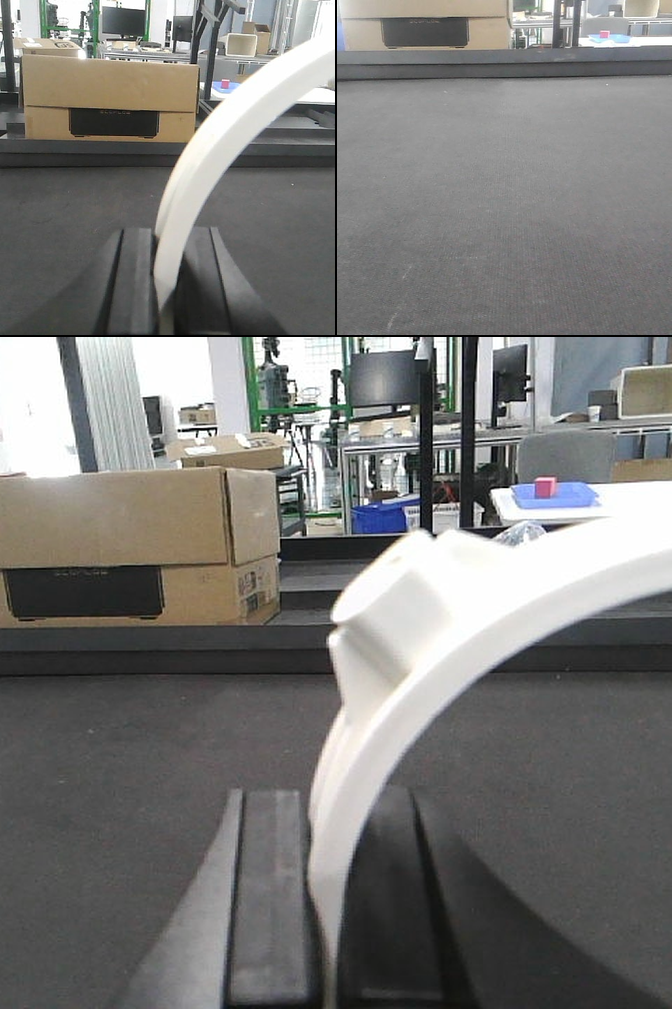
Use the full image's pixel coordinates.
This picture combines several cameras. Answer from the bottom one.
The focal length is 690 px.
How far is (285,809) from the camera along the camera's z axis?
0.331 ft

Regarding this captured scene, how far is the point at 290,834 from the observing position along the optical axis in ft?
0.314

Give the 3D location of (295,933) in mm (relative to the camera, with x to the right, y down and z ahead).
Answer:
(-5, 30, 81)

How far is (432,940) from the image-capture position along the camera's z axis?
0.270ft

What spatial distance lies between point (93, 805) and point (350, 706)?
2.249 feet

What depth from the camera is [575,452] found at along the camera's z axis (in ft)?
8.777

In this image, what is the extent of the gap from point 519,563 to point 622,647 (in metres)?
0.868

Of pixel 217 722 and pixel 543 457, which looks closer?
pixel 217 722

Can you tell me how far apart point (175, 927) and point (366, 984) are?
24mm

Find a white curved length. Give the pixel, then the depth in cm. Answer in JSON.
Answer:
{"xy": [509, 603], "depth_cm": 7.9}

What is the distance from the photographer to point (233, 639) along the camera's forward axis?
3.150 ft

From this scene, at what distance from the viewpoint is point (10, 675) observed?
1048 millimetres

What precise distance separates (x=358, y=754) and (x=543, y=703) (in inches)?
31.27

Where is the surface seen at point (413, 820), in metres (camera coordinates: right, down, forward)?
(0.011, 0.021, 0.102)

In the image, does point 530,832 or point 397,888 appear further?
point 530,832

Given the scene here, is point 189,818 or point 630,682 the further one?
point 630,682

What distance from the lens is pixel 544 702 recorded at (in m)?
0.842

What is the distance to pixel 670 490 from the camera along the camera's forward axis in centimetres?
207.5
